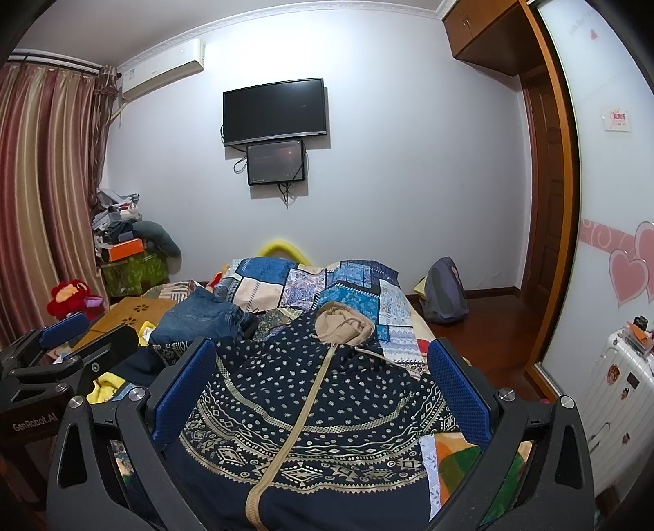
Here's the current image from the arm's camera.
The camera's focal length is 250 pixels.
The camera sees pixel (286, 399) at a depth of 0.42 metres.
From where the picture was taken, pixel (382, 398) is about 0.44 metres away.
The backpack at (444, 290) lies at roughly 1.56 metres from the camera.
